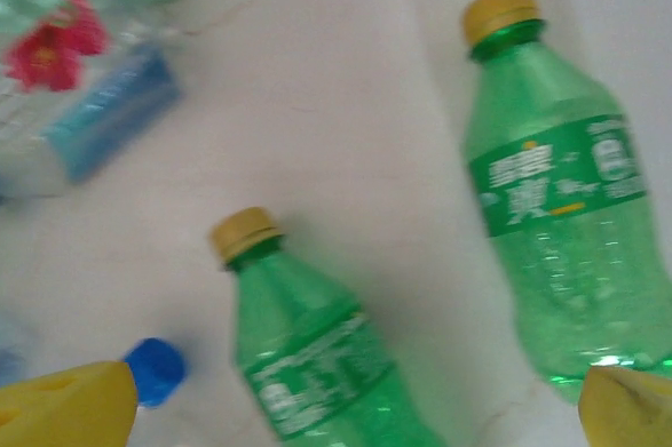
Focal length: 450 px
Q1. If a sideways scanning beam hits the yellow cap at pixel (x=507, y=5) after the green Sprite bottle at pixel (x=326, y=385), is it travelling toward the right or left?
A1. right

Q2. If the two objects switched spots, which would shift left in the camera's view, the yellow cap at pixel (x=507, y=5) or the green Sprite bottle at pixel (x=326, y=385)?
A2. the yellow cap

